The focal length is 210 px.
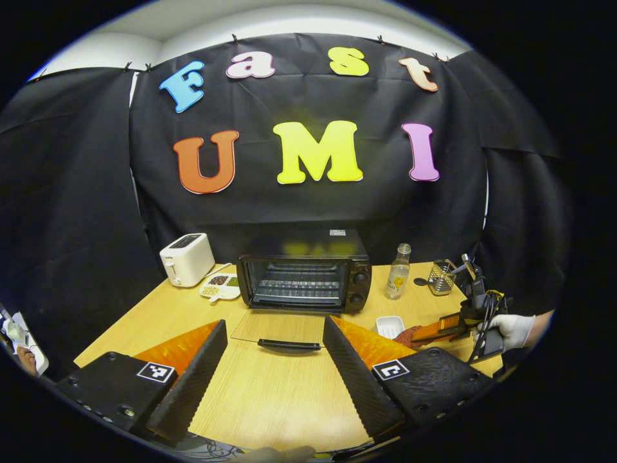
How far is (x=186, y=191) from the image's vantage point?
751mm

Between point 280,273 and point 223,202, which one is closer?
point 280,273

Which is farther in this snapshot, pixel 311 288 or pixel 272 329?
pixel 311 288

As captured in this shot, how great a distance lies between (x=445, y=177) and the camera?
2.372 ft

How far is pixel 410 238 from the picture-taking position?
0.82m

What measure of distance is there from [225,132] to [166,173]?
0.34m

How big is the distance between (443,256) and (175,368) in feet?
3.50

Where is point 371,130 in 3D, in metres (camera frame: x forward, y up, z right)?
(0.710, 0.458, 0.271)

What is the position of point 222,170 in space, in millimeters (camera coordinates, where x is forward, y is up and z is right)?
(739, 282, -336)

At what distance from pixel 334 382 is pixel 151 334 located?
484mm

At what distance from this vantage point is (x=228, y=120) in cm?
68.7

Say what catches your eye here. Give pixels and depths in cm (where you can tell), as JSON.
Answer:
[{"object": "black handle", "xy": [288, 345], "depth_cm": 36.9}, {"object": "clear bottle", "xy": [398, 272]}, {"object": "divided snack plate", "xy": [221, 287], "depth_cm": 60.4}, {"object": "wire rack", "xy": [441, 277]}, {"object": "white toaster", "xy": [186, 259], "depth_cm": 58.2}, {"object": "white dish", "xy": [389, 325], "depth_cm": 42.9}]

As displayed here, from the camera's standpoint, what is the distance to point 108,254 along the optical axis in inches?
21.67

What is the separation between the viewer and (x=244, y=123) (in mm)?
696

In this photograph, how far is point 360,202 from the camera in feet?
2.55

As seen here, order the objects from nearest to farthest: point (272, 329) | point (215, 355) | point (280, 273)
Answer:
point (215, 355), point (272, 329), point (280, 273)

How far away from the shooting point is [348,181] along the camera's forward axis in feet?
2.50

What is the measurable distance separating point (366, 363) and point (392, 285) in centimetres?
50.6
